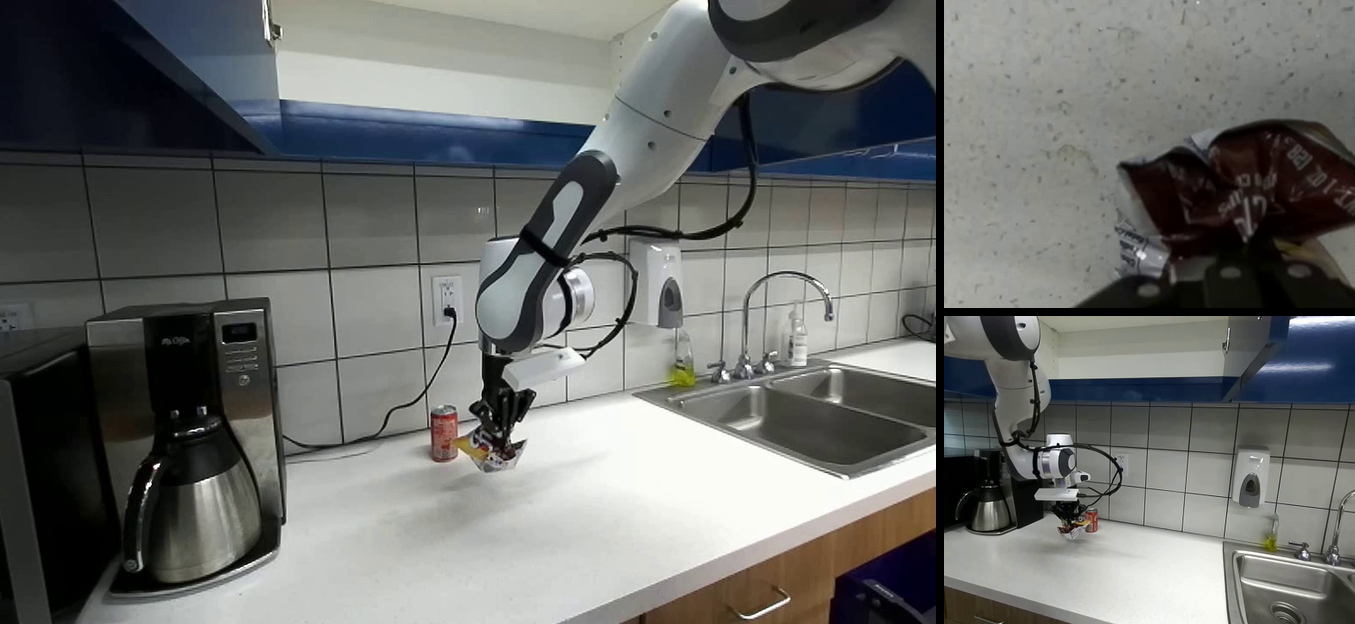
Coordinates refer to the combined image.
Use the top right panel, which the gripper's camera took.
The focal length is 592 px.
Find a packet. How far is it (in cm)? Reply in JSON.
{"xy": [1269, 181], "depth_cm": 14.7}
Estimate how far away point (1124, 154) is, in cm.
26.2
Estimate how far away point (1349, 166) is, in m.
0.147
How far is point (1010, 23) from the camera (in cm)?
23.8
